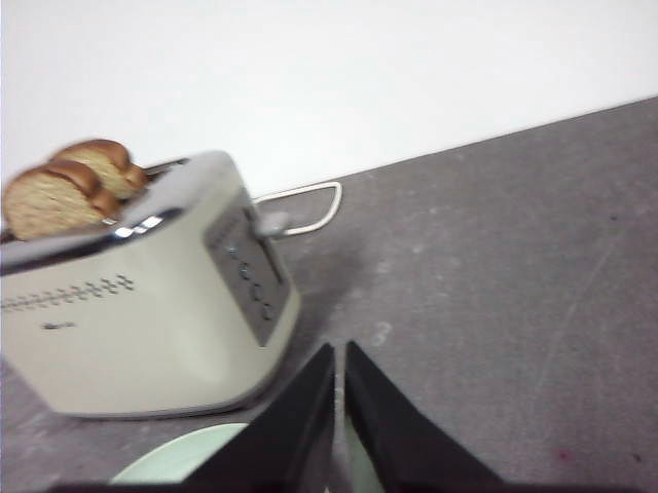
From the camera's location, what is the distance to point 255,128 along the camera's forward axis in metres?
0.758

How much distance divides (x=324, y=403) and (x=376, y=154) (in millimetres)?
682

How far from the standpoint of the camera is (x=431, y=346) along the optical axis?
37.6 centimetres

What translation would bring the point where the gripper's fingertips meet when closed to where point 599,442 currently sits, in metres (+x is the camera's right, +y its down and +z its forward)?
(0.150, 0.084, 0.143)

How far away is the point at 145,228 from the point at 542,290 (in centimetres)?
31.2

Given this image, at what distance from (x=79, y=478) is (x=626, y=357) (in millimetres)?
424

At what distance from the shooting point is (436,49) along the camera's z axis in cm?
64.8

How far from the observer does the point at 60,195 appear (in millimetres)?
336

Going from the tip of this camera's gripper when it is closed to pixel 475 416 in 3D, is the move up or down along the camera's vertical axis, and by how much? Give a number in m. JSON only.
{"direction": "down", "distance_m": 0.084}

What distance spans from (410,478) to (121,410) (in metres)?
0.397

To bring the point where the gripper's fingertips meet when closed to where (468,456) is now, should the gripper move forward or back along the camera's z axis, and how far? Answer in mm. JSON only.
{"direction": "back", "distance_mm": 51}

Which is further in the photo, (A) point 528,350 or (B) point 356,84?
(B) point 356,84

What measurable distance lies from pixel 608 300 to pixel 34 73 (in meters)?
0.877

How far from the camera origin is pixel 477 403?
0.316 meters

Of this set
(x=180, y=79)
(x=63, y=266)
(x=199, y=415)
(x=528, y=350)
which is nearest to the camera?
(x=63, y=266)

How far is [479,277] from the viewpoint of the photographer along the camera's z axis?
430 millimetres

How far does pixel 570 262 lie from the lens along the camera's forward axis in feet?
1.333

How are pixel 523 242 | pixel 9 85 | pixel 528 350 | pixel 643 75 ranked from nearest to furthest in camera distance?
pixel 528 350
pixel 523 242
pixel 643 75
pixel 9 85

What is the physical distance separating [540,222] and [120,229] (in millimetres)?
387

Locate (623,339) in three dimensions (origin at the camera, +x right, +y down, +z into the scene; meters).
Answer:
(0.197, 0.065, 0.320)

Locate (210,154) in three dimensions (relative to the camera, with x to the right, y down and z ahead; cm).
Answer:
(-10.7, -7.6, 39.0)

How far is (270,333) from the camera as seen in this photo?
0.384 metres

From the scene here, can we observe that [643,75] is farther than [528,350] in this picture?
Yes

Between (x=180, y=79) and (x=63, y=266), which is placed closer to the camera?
(x=63, y=266)

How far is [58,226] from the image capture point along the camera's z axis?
343 millimetres

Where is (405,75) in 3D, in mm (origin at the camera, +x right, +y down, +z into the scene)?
(99, -246, 673)

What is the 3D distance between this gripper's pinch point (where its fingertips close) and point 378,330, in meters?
0.297
